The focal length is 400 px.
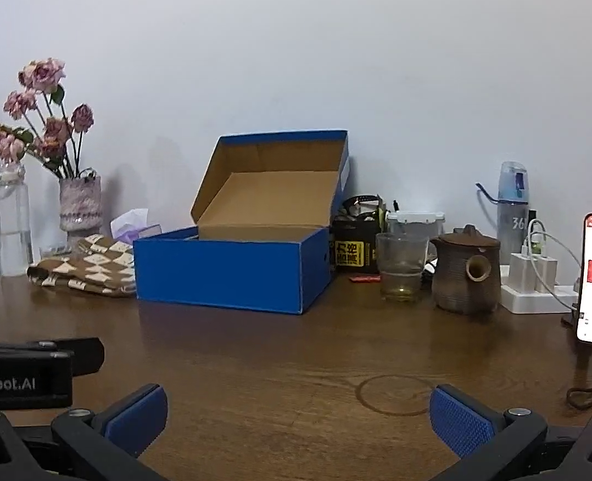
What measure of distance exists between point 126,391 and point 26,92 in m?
0.918

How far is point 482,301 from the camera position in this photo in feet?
1.792

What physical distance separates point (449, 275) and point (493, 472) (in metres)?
0.541

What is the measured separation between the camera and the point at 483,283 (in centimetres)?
54.2

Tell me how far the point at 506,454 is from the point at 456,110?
87.4 cm

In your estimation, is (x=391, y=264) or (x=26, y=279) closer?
(x=391, y=264)

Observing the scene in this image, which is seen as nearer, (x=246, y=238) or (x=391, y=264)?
(x=391, y=264)

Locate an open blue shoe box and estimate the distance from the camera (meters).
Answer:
[227, 272], 0.603 meters

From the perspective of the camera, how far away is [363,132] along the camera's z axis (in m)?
0.888

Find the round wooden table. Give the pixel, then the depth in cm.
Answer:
(278,364), 41.3 cm

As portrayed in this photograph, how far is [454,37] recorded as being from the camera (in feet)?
2.591

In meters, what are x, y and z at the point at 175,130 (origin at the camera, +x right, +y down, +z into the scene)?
(-0.316, -0.295, 1.031)

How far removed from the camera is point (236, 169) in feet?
3.202

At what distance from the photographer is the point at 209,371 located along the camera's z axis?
394 mm

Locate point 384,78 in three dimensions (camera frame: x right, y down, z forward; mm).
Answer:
(195, -366, 855)

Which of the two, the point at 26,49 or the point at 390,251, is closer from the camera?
the point at 390,251

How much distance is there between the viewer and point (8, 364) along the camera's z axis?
0.123 meters

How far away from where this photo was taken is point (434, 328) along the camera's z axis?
0.510m

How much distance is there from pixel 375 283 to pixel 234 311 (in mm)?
294
